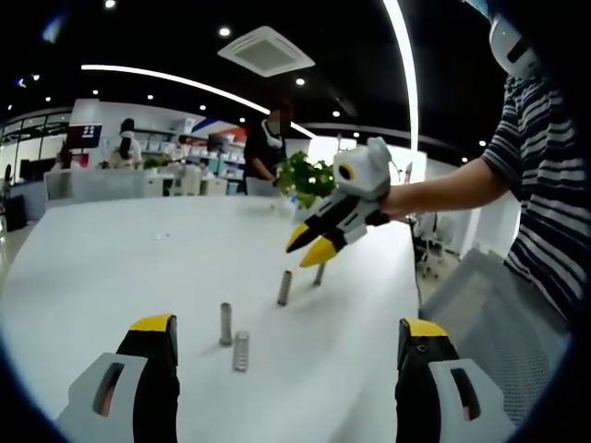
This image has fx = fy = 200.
Is the bare pin seen at <226, 323> at less than 0.86 feet from the camera? (yes/no)
yes
Is the surface at <208, 262> set back farther from the camera than the surface at <358, 134>? (yes/no)
no
i need the depth for the surface at <362, 72>
Give it in feet.
about 7.2 feet
Pick the farther one: the surface at <235, 245> or the surface at <371, 72>.
the surface at <371, 72>
Out of the surface at <176, 165> and the surface at <259, 81>, which one is the farther away?
the surface at <259, 81>
What's the spatial distance between the surface at <358, 134> and the bare pin seen at <226, 323>, in feet?
about 17.7 feet
Checking: how far is the surface at <176, 165> from the surface at <362, 72>, in feet?
about 10.5 feet
